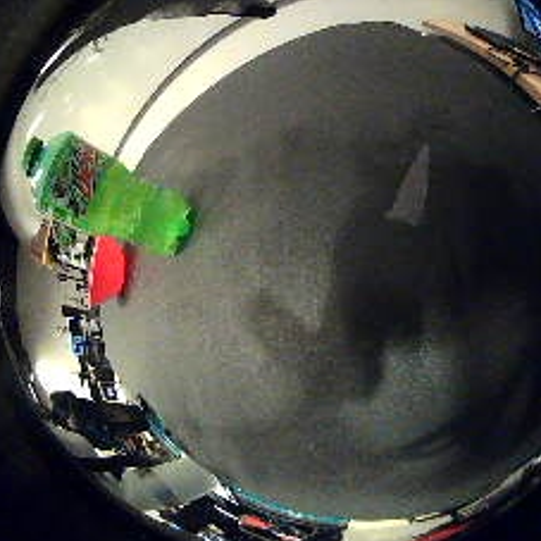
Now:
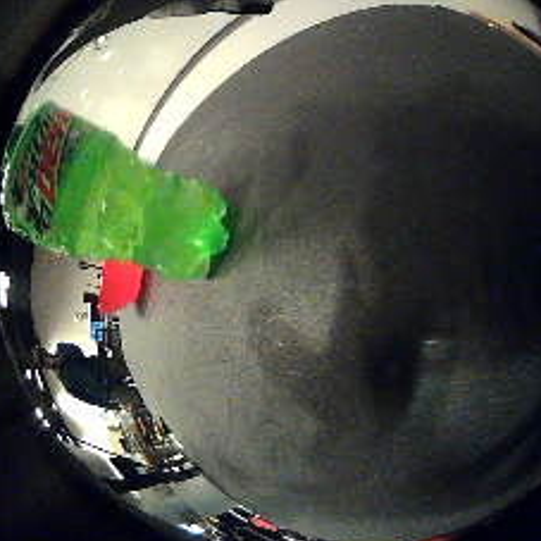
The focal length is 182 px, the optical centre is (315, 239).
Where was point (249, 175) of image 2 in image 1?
[204, 185]
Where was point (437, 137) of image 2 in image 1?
[307, 153]
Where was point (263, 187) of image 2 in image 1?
[211, 193]
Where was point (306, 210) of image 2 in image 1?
[231, 205]
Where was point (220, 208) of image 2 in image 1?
[183, 207]
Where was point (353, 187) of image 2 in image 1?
[255, 190]
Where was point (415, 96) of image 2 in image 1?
[306, 124]
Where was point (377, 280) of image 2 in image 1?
[258, 238]
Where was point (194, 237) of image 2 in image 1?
[166, 223]
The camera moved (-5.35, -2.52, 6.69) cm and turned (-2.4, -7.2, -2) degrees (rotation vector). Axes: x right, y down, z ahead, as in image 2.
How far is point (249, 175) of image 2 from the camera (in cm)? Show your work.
Same point in image 1: (204, 185)
Lens distortion: too large to triangulate
Depth ≈ 14.6 cm
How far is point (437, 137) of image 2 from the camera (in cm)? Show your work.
Same point in image 1: (307, 153)
Lens distortion: too large to triangulate
Depth ≈ 8.1 cm
